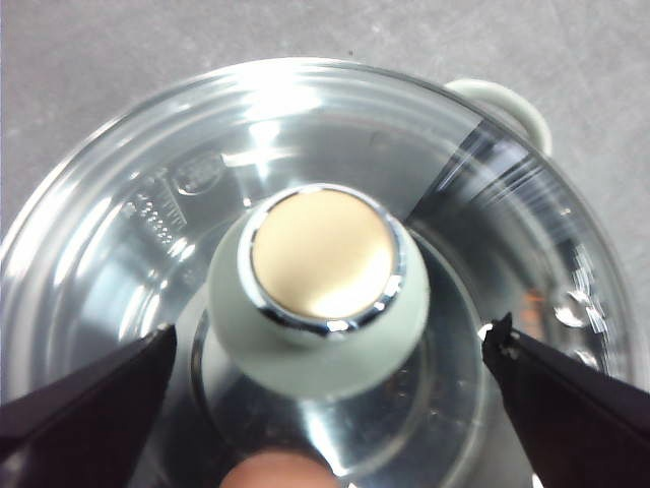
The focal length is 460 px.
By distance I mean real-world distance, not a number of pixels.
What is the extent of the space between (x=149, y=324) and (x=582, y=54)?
43.9cm

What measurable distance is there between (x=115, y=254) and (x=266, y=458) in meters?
0.12

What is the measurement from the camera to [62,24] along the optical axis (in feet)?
1.35

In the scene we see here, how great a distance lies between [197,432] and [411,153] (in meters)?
0.18

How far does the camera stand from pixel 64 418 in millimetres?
84

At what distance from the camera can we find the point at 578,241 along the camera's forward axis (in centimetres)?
20.2

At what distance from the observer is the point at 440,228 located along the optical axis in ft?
0.82

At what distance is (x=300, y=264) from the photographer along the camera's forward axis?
0.428ft

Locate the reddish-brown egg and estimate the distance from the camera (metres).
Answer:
(275, 473), 0.202 metres

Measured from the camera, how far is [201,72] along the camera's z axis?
38.7 cm

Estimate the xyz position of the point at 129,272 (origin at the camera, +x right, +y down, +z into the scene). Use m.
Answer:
(-0.092, 0.013, 0.211)

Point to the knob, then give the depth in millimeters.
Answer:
(323,255), 132 millimeters

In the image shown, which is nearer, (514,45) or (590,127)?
(590,127)

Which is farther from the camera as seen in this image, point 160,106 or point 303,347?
point 160,106

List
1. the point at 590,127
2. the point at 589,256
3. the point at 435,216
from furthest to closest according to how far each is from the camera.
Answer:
the point at 590,127, the point at 435,216, the point at 589,256

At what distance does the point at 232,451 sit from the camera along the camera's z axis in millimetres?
244

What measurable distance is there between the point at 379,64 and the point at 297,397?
33.3 centimetres

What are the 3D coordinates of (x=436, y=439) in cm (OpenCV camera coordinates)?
(5.6, 10.5, 25.0)

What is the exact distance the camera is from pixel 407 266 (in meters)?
0.14
